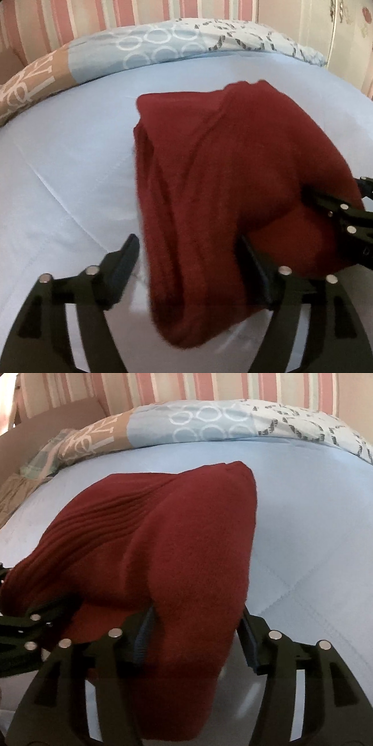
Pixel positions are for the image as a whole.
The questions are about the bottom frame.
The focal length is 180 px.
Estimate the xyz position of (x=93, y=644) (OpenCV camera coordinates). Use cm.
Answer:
(-4.6, 4.1, 7.1)

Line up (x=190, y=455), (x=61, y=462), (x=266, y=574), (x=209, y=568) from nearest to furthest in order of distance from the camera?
(x=209, y=568), (x=266, y=574), (x=190, y=455), (x=61, y=462)

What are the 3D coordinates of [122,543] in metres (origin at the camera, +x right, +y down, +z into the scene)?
(-0.048, -0.011, 0.128)

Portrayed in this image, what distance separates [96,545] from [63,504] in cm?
38.3

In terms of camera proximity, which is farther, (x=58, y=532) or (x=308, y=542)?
(x=308, y=542)

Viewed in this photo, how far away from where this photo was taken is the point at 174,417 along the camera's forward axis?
501 millimetres

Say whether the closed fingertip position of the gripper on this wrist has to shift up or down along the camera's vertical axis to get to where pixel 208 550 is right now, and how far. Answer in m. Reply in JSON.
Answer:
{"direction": "up", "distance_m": 0.040}

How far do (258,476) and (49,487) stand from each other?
0.83m

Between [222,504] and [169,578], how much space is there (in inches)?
2.82

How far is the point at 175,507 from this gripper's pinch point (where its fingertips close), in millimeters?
77

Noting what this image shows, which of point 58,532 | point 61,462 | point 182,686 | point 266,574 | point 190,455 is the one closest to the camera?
point 182,686

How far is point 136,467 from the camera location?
1.410ft

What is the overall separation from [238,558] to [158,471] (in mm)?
349

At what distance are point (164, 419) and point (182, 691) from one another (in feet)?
2.44

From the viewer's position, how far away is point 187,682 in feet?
0.24

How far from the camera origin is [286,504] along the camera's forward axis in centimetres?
23.1

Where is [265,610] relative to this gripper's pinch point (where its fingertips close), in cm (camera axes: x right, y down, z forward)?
(6.2, 1.1, 0.9)

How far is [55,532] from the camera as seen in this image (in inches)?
5.09

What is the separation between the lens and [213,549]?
0.11 metres

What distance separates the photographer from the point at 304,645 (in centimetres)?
6.7

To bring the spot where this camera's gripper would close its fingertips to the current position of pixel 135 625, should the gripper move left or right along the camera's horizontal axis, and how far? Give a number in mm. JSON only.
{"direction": "left", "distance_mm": 33}

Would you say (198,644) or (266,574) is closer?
(198,644)

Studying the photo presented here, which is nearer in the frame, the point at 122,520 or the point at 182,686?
the point at 182,686

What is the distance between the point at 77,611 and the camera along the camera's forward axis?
0.12m

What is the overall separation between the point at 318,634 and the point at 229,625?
0.10 metres

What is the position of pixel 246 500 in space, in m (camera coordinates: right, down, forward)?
(0.052, -0.052, 0.144)

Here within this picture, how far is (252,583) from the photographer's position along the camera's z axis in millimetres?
161
